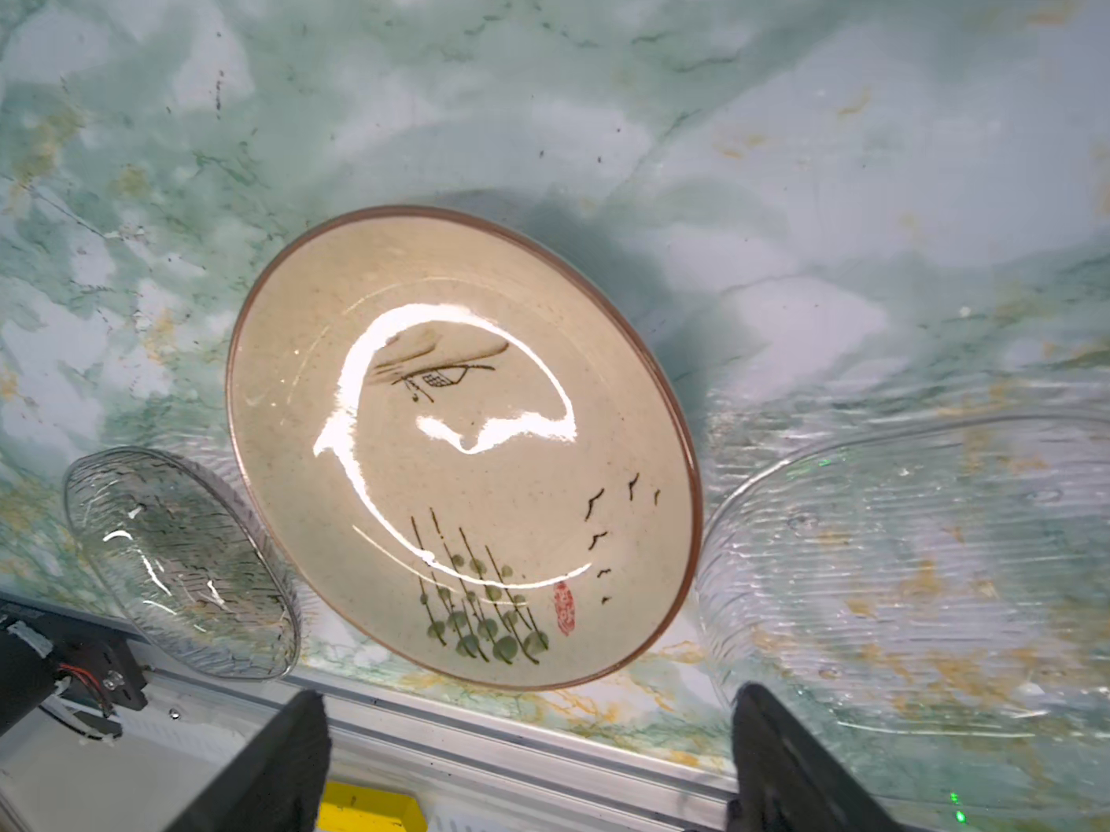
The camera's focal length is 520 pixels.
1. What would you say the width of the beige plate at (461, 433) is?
approx. 170 millimeters
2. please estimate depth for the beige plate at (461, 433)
approx. 203 millimeters
